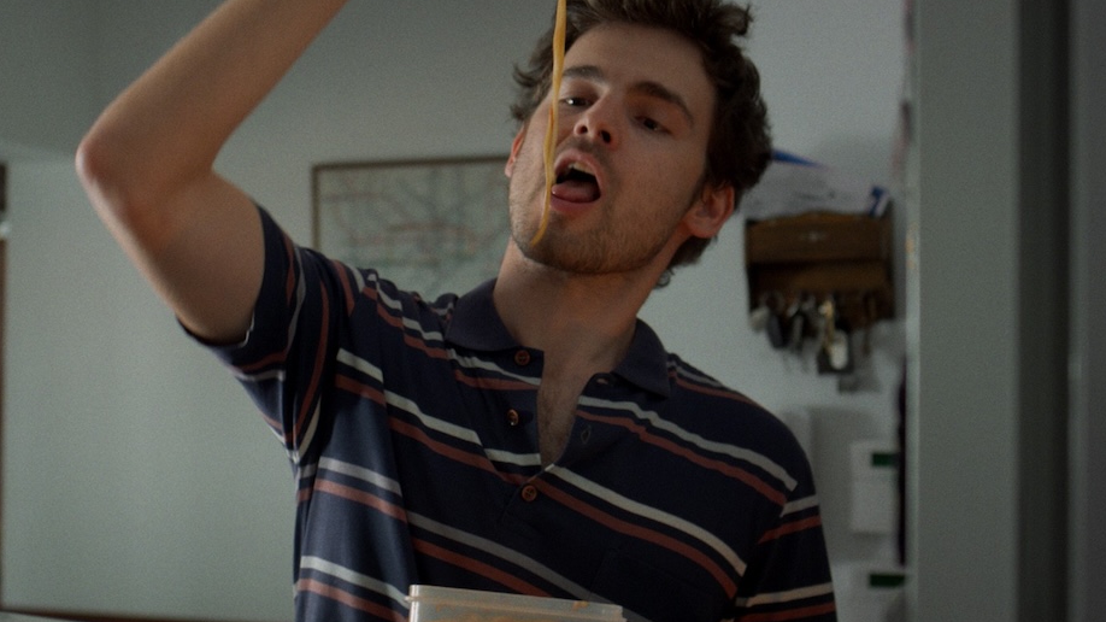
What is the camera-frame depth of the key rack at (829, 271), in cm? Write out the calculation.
Opposite edges: (745, 269), (893, 270)
Physical size parallel to the image plane ≈ 30.2 cm
Size in pixels = sqrt((893 - 745)^2 + (270 - 269)^2) = 148 px
Focal length ≈ 1280 px
Distance from the camera = focal length * physical size / size in pixels = 1280 * 30.2 / 148 = 261.2 cm
